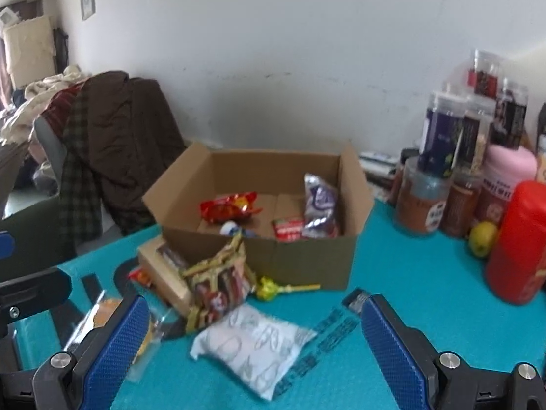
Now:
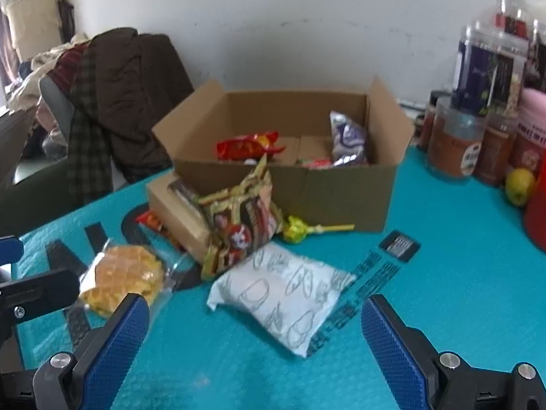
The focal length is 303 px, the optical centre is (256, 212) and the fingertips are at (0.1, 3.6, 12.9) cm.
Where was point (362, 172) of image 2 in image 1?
[325, 242]
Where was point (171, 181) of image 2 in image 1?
[159, 245]
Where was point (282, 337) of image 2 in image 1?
[251, 384]
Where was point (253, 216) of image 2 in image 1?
[229, 284]
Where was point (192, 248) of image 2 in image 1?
[177, 305]
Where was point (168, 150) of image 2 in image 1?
[156, 217]
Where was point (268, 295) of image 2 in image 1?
[240, 349]
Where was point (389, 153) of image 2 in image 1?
[354, 220]
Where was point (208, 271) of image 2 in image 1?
[191, 327]
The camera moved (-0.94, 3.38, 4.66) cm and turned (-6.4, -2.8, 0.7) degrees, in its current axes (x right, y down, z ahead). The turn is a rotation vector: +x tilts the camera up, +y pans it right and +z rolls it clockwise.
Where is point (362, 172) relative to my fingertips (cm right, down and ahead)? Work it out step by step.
In image 1: (325, 242)
Lens distortion: too large to triangulate
Depth ≈ 27.0 cm
Right of the camera ≈ 9.9 cm
Down from the camera ≈ -3.7 cm
From the fingertips = (right, down, depth) - fingertips = (9.9, -3.7, 27.0) - (0.1, 3.6, 12.9) = (9.8, -7.3, 14.1) cm
Between the fingers? no
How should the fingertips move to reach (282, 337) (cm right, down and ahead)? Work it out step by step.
In image 1: (251, 384)
Lens distortion: too large to triangulate
Depth ≈ 20.9 cm
Right of the camera ≈ 1.9 cm
Down from the camera ≈ 9.2 cm
From the fingertips = (right, down, depth) - fingertips = (1.9, 9.2, 20.9) - (0.1, 3.6, 12.9) = (1.8, 5.6, 8.0) cm
Between the fingers? no
